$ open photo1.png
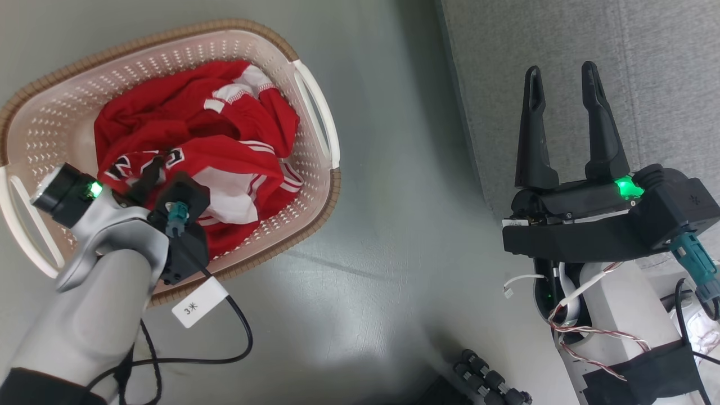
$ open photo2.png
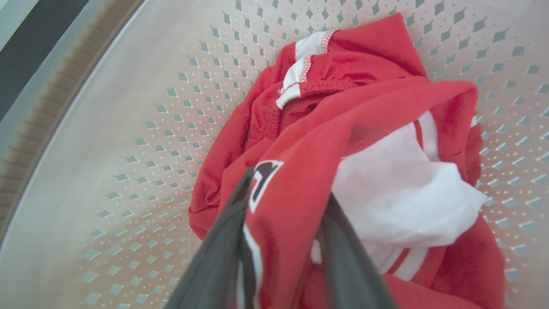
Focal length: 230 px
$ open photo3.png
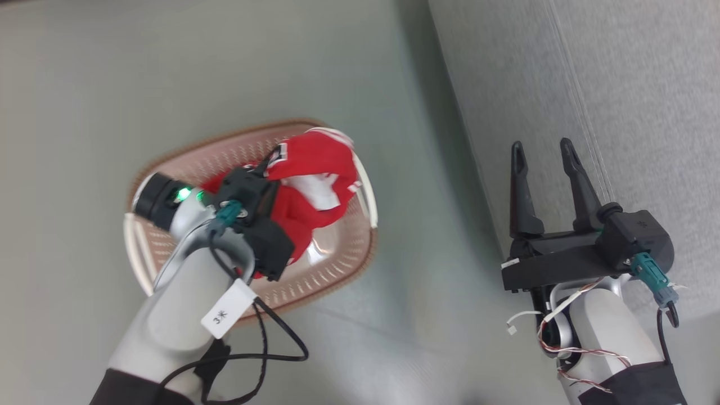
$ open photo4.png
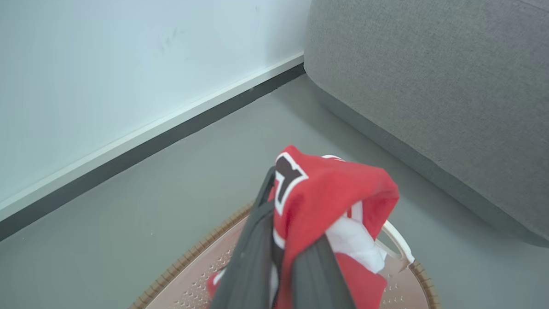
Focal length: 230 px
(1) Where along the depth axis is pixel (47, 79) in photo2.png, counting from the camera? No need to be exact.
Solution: 13 cm
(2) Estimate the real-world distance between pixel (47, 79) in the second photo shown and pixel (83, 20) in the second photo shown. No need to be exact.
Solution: 4 cm
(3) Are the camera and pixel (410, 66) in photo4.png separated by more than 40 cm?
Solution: No
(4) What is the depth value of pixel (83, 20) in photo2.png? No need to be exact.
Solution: 13 cm
